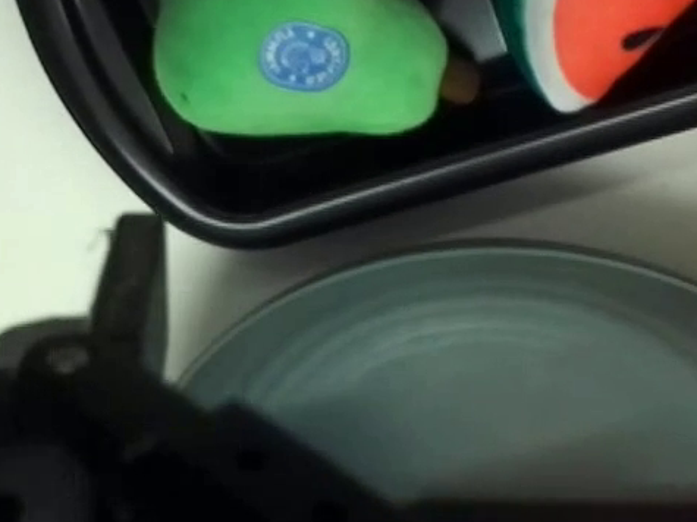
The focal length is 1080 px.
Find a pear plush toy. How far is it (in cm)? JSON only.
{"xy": [301, 53], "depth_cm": 26.1}
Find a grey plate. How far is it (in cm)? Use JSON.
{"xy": [496, 371], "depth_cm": 36.3}
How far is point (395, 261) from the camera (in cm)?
31.7
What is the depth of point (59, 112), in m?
0.36
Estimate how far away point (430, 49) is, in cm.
28.6
